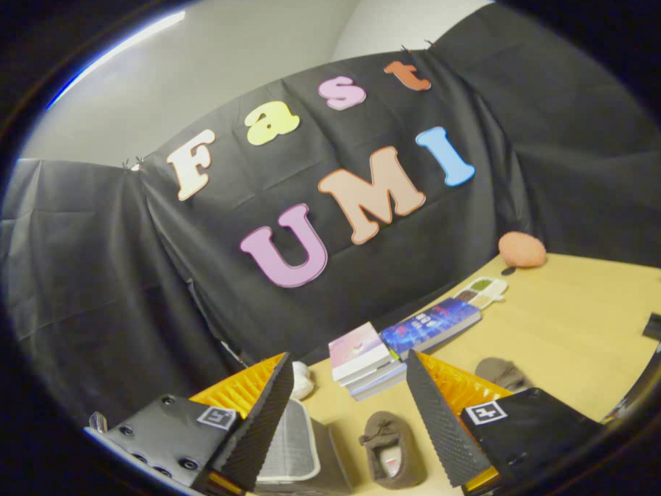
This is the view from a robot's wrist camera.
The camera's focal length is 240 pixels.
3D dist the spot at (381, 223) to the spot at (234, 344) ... 86.4 cm
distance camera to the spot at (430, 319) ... 61.8 cm
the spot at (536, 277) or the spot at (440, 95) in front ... The spot at (536, 277)
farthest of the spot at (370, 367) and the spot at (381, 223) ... The spot at (381, 223)
